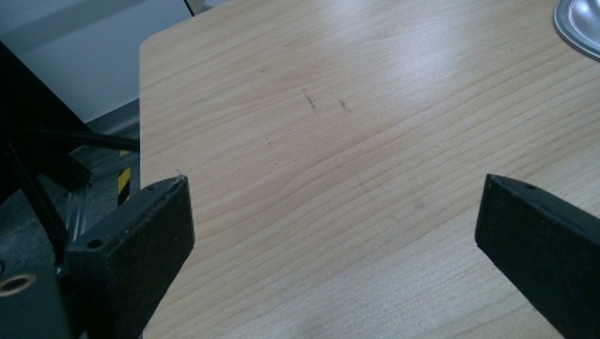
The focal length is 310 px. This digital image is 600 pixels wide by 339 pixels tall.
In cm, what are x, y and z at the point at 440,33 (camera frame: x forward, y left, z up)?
(25.6, -12.0, 11.5)

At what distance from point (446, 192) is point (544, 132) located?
70 mm

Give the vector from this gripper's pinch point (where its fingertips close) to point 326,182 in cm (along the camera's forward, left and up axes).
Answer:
(8.1, -0.7, -0.2)

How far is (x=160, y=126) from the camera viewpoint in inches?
10.98

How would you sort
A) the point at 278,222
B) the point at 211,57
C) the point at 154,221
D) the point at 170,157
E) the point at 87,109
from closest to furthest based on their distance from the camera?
the point at 154,221
the point at 278,222
the point at 170,157
the point at 211,57
the point at 87,109

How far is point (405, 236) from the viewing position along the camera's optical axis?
0.525 feet

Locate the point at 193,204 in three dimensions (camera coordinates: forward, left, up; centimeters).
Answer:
(21.2, 7.3, -2.4)

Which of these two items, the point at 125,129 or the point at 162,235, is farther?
the point at 125,129

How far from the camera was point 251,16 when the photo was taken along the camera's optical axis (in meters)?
0.375

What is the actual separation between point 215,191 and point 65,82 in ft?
4.530

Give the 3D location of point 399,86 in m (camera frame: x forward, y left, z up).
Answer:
(0.230, -0.076, 0.062)

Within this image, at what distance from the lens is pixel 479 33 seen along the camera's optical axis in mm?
243

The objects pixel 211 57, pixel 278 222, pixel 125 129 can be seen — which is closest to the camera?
pixel 278 222

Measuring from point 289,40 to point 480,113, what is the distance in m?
0.198

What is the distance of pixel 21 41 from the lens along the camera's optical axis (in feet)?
3.546

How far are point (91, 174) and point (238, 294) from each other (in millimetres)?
1322

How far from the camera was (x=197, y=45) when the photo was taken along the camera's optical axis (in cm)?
36.2

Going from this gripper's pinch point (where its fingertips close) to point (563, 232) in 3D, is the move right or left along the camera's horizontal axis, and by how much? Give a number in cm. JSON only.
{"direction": "right", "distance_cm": 4.6}

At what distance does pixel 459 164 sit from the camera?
0.582 ft

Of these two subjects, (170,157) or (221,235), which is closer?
(221,235)

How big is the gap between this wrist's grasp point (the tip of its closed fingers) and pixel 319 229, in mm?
69

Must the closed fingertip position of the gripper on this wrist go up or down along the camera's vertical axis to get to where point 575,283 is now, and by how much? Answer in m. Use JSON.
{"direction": "down", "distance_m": 0.017}

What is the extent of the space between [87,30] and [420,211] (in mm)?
1393

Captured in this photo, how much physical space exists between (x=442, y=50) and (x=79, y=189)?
4.436ft

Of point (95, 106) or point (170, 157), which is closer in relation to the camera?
point (170, 157)

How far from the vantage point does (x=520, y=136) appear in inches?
7.02

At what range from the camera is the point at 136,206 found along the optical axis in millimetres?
77
